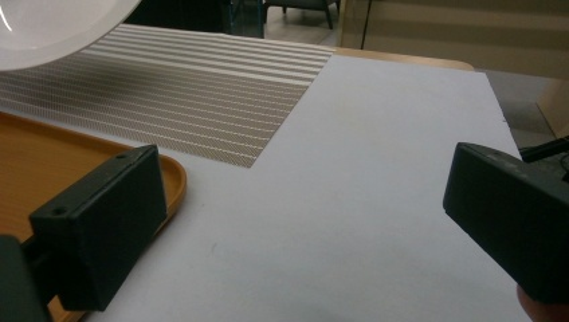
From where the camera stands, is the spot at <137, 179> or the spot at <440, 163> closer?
the spot at <137, 179>
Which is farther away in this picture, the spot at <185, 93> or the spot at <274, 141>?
the spot at <185, 93>
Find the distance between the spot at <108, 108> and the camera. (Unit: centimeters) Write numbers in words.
twenty-nine centimetres
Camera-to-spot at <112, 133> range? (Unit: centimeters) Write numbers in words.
twenty-five centimetres
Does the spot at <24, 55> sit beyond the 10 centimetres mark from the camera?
yep
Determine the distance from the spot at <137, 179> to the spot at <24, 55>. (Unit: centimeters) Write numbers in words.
twenty-nine centimetres
